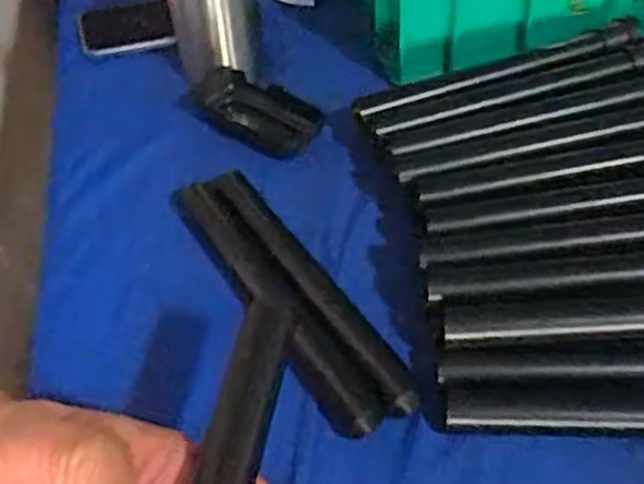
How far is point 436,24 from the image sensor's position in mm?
611

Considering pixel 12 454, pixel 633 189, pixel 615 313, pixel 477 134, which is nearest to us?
pixel 12 454

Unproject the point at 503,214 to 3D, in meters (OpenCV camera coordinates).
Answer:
(0.117, -0.018, 0.480)

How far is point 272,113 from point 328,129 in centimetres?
5.2

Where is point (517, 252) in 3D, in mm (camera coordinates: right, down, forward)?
(119, 6, 457)

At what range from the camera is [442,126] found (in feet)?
1.775

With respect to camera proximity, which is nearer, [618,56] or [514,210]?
[514,210]

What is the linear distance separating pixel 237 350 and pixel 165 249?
0.098 meters

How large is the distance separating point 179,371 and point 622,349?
0.255 metres

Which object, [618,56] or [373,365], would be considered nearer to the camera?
[373,365]

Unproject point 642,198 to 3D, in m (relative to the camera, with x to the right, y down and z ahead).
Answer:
(0.206, -0.028, 0.474)

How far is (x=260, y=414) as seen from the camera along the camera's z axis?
43.4 centimetres

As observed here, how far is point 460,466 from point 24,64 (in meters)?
1.199

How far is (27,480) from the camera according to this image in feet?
1.004

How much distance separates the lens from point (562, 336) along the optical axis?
421 millimetres

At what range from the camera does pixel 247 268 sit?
1.630 feet

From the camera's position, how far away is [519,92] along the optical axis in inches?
21.72

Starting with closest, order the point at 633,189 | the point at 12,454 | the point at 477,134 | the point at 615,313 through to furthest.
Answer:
the point at 12,454 → the point at 615,313 → the point at 633,189 → the point at 477,134

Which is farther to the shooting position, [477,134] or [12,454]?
[477,134]

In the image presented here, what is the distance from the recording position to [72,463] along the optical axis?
0.304m

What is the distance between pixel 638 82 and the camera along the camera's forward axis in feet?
1.810

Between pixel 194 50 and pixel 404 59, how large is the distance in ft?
0.576

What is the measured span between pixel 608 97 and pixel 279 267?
27.2 centimetres
